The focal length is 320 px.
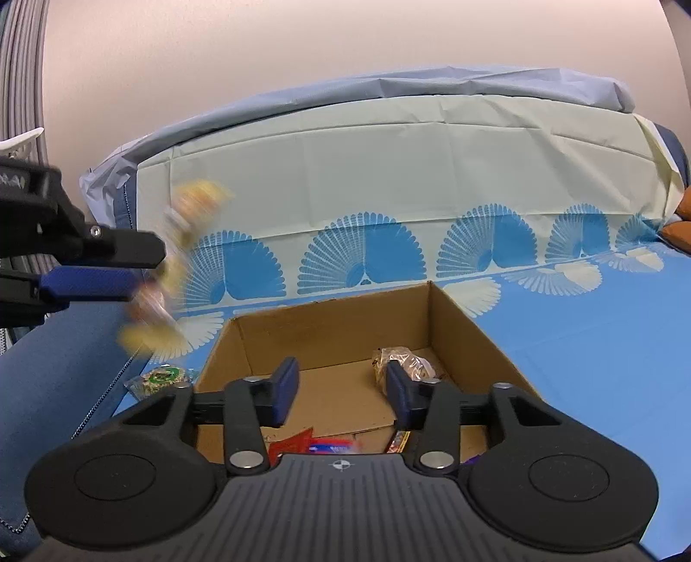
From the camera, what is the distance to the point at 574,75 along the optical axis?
0.642m

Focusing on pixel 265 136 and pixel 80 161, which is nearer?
pixel 265 136

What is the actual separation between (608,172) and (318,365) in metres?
0.935

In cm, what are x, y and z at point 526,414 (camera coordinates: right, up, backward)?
(5.1, -3.5, -7.4)

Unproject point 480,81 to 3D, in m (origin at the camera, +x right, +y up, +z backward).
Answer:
(0.343, 0.519, -0.630)

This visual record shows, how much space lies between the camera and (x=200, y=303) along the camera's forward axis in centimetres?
67.8

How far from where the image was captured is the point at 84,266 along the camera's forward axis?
0.335 ft

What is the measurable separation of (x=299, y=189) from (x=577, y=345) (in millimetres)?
600

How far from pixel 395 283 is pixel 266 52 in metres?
0.689

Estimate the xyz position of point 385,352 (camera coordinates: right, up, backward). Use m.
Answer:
(0.050, -0.075, -0.380)

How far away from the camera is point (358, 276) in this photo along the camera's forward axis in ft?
2.253

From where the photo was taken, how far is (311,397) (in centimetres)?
39.9

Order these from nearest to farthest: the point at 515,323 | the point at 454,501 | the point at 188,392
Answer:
the point at 454,501, the point at 188,392, the point at 515,323

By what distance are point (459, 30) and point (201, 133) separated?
2.489 ft

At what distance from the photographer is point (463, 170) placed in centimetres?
65.2

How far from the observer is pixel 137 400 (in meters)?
0.458

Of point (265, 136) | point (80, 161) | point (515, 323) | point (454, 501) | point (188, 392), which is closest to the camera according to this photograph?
point (454, 501)

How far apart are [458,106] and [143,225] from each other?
2.548 feet

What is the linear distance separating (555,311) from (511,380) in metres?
0.378

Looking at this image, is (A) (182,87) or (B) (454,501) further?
(A) (182,87)

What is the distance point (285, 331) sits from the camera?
42.9 cm

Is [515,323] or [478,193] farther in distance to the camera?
[478,193]

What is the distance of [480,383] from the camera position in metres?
0.296
